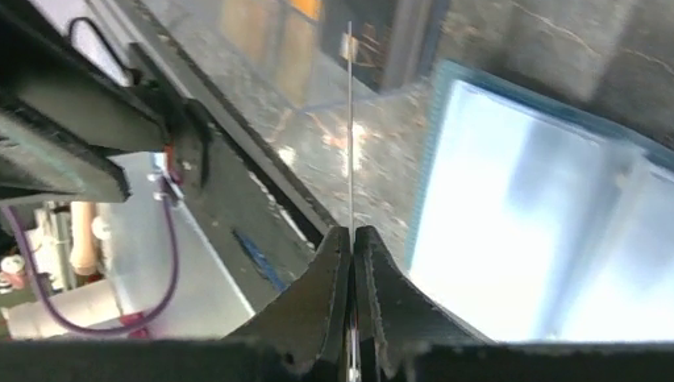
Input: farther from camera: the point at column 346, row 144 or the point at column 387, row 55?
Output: The point at column 346, row 144.
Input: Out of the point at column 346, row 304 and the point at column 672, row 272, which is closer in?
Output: The point at column 346, row 304.
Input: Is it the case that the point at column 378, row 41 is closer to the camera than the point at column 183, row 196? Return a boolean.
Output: True
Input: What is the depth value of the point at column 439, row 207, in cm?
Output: 22.9 centimetres.
